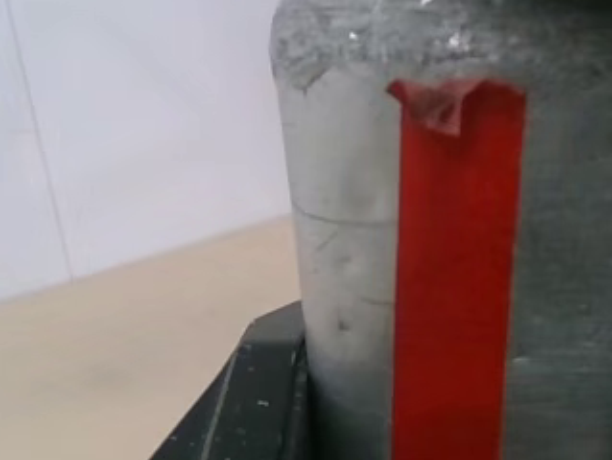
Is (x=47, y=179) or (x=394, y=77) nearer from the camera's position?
(x=394, y=77)

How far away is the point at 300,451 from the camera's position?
0.228 feet

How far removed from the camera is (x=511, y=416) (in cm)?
6.2

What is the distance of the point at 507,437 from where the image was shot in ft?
0.205

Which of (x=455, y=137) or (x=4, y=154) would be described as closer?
(x=455, y=137)

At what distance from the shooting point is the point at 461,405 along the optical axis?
0.062m

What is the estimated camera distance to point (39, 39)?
2.040 ft

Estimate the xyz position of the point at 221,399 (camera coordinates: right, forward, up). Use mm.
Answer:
(-8, 72, -16)

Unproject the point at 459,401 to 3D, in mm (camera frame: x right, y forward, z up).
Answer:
(13, 62, -14)

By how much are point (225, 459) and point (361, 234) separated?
0.022 m

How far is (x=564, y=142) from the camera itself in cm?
5.6

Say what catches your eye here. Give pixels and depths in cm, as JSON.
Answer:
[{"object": "jar", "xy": [505, 292], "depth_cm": 5.9}]

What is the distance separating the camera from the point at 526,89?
2.20 inches

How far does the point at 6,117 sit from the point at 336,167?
0.596 m

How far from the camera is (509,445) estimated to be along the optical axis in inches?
2.46

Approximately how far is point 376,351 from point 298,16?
0.029m

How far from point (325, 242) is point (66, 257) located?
0.607 m
